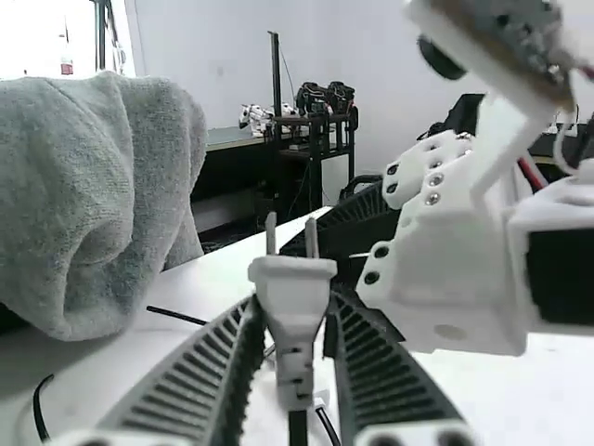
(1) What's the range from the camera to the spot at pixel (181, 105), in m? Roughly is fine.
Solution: 0.45 metres.
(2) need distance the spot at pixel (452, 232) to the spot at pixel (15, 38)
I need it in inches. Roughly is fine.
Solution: 116 inches.
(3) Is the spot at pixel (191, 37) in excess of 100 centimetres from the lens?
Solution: Yes.
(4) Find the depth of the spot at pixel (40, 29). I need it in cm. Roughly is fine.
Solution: 244 centimetres.
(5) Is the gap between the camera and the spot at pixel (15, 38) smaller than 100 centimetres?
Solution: No.
